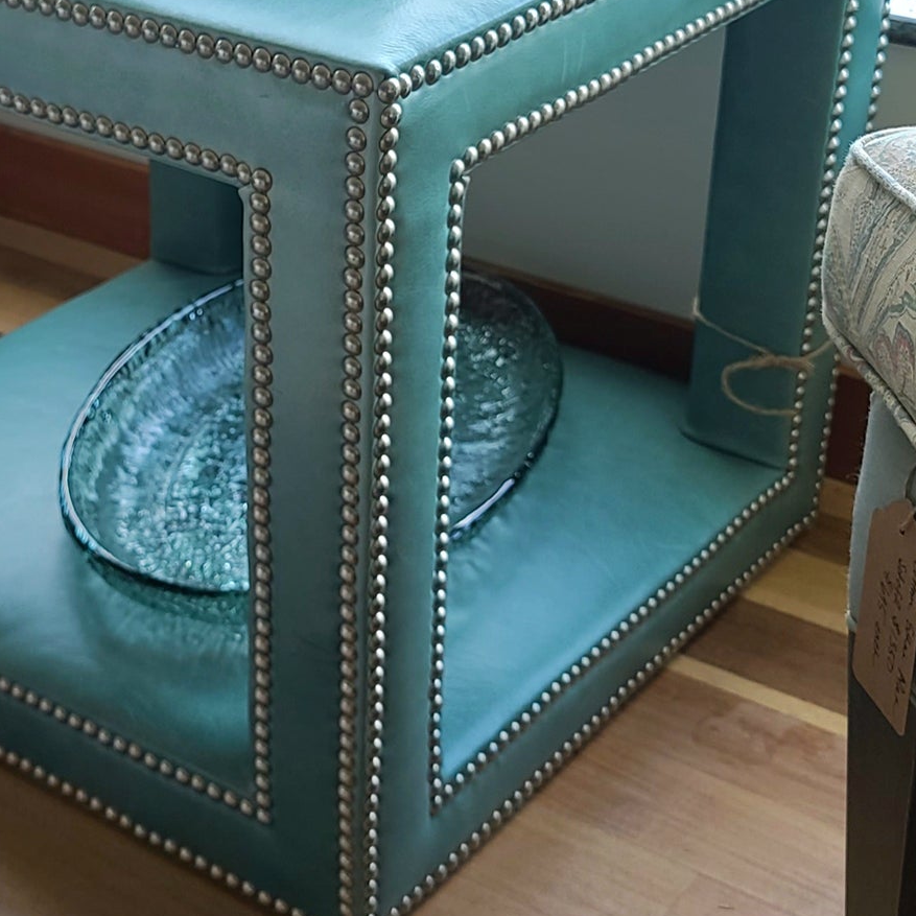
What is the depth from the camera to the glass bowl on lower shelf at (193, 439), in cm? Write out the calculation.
Opposite edges: (66, 439), (551, 427)
Real span across the view ≈ 29.2 cm
Span in the image = √((551 − 66)² + (439 − 427)²) = 485 px
Focal length ≈ 1850 px
Depth = focal length × real span / span in the image = 1850 × 29.2 / 485 = 111.4 cm
